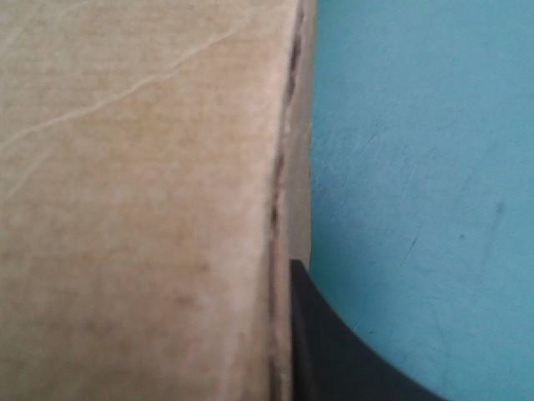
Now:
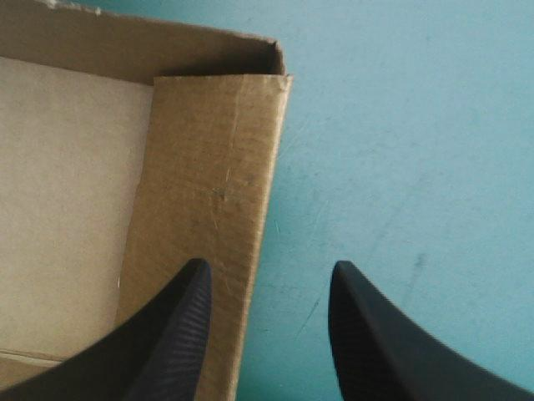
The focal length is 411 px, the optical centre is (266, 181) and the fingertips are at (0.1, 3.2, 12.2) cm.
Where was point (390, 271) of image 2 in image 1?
[475, 217]
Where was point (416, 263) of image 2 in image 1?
[497, 210]
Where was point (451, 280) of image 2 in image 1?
[530, 223]
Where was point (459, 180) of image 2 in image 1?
[526, 145]
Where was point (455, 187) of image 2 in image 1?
[523, 150]
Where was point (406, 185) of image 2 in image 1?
[480, 150]
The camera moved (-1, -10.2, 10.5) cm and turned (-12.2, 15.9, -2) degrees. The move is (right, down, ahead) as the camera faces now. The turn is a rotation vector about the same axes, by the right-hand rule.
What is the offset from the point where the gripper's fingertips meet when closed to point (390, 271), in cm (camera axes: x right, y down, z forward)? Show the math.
Match in image 1: (475, 217)
Lens distortion: small
Without the rotation = (475, 217) rotated by (12.2, -15.9, 2) degrees = (347, 134)
Shift in y = 134 − 271 = -137 px
Pixels from centre = 134 − 181 = -47 px
Depth = (focal length × move down − pixels from centre × move ahead) ÷ shift = (411 × (-10.2) − (-47) × 10.5) ÷ (-137) = (-4192.2 − (-493.5)) ÷ (-137) = -3698.7 ÷ (-137) = 27.0 cm
Right of the camera = (x − centre x) × depth ÷ focal length = (390 − 266) × 27.0 ÷ 411 = 8.1 cm
Down from the camera = (y − centre y) × depth ÷ focal length = (271 − 181) × 27.0 ÷ 411 = 5.9 cm
Offset = (right, down, depth) − fingertips = (8.1, 5.9, 27.0) − (0.1, 3.2, 12.2) = (8.0, 2.7, 14.8) cm
Would the fingertips close on that exact spot? no
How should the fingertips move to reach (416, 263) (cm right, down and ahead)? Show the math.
Match in image 1: (497, 210)
Lens distortion: small
Without the rotation = (497, 210) rotated by (12.2, -15.9, 2) degrees = (365, 128)
Shift in y = 128 − 263 = -135 px
Pixels from centre = 128 − 181 = -53 px
Depth = (focal length × move down − pixels from centre × move ahead) ÷ shift = (411 × (-10.2) − (-53) × 10.5) ÷ (-135) = (-4192.2 − (-556.5)) ÷ (-135) = -3635.7 ÷ (-135) = 26.9 cm
Right of the camera = (x − centre x) × depth ÷ focal length = (416 − 266) × 26.9 ÷ 411 = 9.8 cm
Down from the camera = (y − centre y) × depth ÷ focal length = (263 − 181) × 26.9 ÷ 411 = 5.4 cm
Offset = (right, down, depth) − fingertips = (9.8, 5.4, 26.9) − (0.1, 3.2, 12.2) = (9.7, 2.2, 14.7) cm
Would the fingertips close on that exact spot? no
